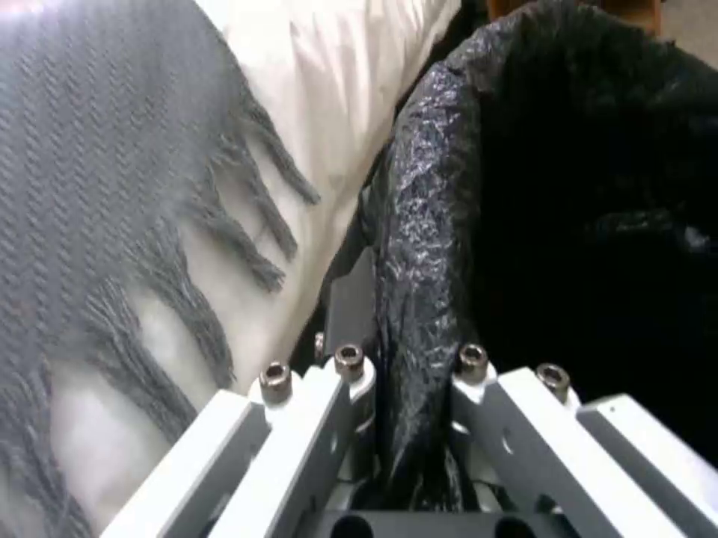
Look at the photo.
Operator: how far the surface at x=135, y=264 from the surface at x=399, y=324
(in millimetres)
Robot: 197 millimetres.
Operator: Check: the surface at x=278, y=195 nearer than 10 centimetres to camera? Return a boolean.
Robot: False
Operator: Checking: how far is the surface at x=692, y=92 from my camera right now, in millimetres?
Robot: 149 millimetres.
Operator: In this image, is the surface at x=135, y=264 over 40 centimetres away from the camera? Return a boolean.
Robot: False
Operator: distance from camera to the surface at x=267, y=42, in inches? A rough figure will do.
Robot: 14 inches.
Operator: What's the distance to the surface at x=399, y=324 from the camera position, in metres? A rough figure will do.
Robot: 0.10 metres.
